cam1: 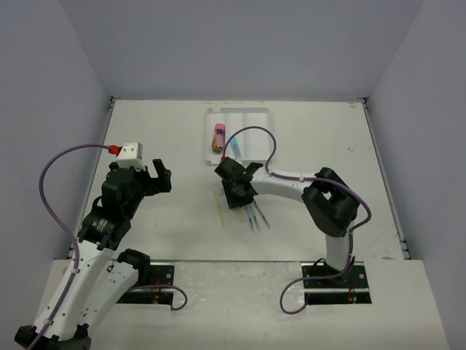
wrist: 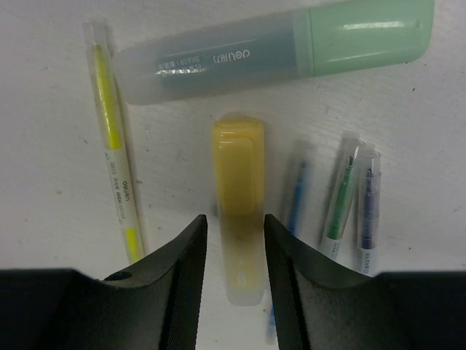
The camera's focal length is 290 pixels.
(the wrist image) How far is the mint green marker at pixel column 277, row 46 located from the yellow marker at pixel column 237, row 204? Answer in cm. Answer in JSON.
{"answer_cm": 6.9}
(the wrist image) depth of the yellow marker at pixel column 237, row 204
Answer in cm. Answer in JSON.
{"answer_cm": 13.4}
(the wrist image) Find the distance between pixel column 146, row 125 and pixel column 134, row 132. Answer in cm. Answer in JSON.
{"answer_cm": 0.7}
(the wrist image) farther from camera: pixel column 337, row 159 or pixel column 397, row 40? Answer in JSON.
{"answer": "pixel column 337, row 159"}
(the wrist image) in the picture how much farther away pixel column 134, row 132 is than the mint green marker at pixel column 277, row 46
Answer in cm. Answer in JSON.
{"answer_cm": 3.6}
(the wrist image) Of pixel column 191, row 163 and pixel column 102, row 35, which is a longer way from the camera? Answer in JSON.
{"answer": "pixel column 191, row 163"}
